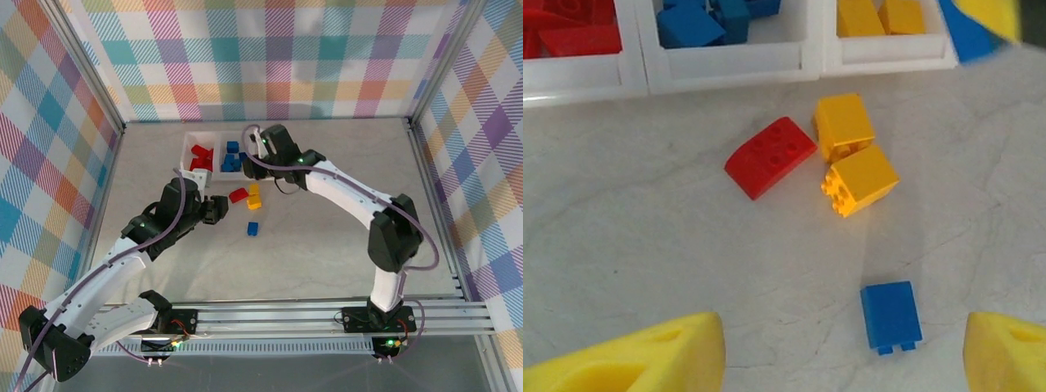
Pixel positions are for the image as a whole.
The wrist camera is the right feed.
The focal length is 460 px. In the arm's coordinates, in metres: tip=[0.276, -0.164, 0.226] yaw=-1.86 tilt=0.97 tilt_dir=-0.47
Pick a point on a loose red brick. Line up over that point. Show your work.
Loose red brick: pixel (770, 158)
Spot straight below the gripper: (753, 384)
Offset right in the image ≈ -0.002 m
Offset up in the image ≈ 0.138 m
Image right, in the arm's axes = (cos(yaw), sin(yaw)) = (cos(-1.86), sin(-1.86)) = (-0.285, -0.958)
Image up, in the arm's axes = (-sin(yaw), cos(yaw)) = (0.958, -0.285)
Move = offset right × image right + offset up × image up = -0.002 × (-0.285, -0.958) + 0.138 × (0.958, -0.285) = (0.133, -0.037) m
Target = tip + move = (0.276, -0.164) + (0.133, -0.037) = (0.409, -0.201) m
Distance to move = √(0.133² + (-0.037)²) = 0.138 m
Lined up before moving (within 0.02 m)? 0.138 ≥ 0.02, so no
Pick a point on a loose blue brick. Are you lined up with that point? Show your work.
Loose blue brick: pixel (892, 317)
Spot straight below the gripper: (753, 384)
Offset right in the image ≈ 0.083 m
Offset up in the image ≈ 0.039 m
Image right, in the arm's axes = (cos(yaw), sin(yaw)) = (cos(-1.86), sin(-1.86)) = (-0.285, -0.958)
Image up, in the arm's axes = (-sin(yaw), cos(yaw)) = (0.958, -0.285)
Move = offset right × image right + offset up × image up = 0.083 × (-0.285, -0.958) + 0.039 × (0.958, -0.285) = (0.014, -0.091) m
Target = tip + move = (0.276, -0.164) + (0.014, -0.091) = (0.290, -0.255) m
Distance to move = √(0.014² + (-0.091)²) = 0.092 m
Lined up (within 0.02 m)? 0.092 ≥ 0.02, so no
